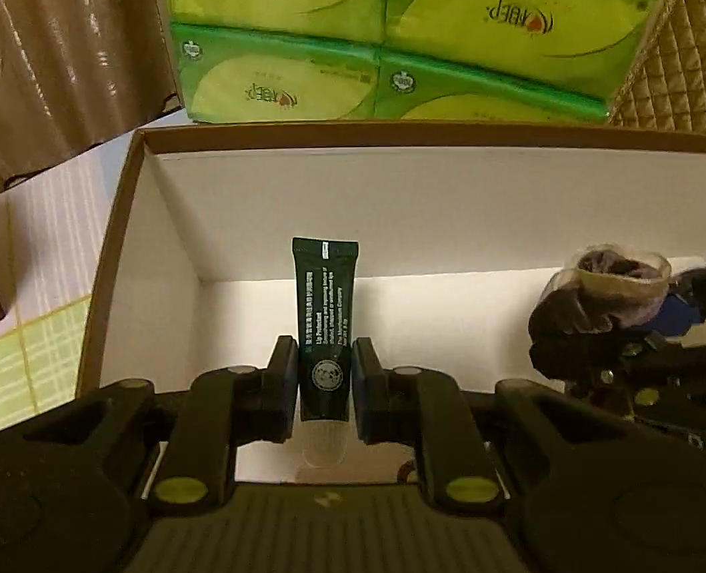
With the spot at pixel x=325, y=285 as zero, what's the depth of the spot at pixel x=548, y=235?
About 7.9 cm.
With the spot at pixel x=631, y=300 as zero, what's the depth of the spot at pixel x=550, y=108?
About 9.3 cm.
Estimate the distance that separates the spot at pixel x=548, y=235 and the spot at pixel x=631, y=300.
About 10.3 cm.
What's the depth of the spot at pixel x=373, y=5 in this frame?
About 22.0 cm.
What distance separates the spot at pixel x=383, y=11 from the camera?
About 22.2 cm.
